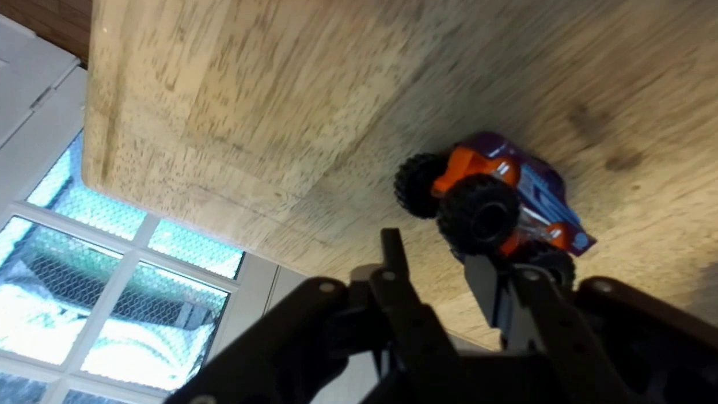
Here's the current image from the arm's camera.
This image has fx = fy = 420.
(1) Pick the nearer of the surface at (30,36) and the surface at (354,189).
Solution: The surface at (354,189).
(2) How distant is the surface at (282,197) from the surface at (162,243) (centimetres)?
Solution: 124.2 centimetres.
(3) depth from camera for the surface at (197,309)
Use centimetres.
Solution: 129.0 centimetres.
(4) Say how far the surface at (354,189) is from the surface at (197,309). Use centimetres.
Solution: 123.1 centimetres.
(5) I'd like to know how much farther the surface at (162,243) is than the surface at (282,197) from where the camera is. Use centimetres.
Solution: 109.3 centimetres.
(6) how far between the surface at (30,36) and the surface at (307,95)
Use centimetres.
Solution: 166.0 centimetres.
